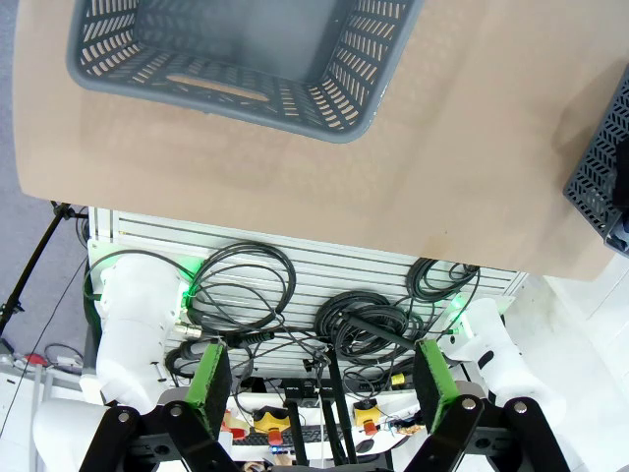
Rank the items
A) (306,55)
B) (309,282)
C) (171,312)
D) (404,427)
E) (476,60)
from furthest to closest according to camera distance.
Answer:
(404,427) → (309,282) → (171,312) → (476,60) → (306,55)

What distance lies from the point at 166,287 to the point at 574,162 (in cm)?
73.4

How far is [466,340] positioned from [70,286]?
68.88 inches

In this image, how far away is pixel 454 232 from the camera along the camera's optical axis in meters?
0.511

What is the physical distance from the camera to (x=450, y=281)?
80.5cm

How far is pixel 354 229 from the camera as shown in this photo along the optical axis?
47.4 cm

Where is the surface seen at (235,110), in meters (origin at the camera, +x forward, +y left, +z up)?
(0.226, 0.053, 0.086)

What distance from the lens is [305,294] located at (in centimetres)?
75.0

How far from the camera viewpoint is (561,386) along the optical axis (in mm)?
1439

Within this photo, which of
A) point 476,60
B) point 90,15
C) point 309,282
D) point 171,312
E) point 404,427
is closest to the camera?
point 90,15

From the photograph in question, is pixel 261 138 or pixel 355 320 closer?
pixel 261 138

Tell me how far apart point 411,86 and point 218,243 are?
0.421m

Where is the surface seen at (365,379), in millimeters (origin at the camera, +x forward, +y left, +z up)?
(964, -148, -405)

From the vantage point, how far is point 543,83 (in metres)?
0.372

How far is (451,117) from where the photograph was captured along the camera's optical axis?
0.391 metres

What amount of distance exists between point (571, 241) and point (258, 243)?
2.042ft

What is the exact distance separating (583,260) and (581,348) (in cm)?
119.8

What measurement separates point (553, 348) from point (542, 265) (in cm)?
137.6

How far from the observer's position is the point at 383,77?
228 mm

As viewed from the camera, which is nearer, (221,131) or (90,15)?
(90,15)

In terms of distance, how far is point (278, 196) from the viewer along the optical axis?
0.424 meters

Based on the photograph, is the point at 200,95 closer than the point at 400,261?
Yes

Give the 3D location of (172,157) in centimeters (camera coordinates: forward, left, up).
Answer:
(36.8, 15.7, 8.9)
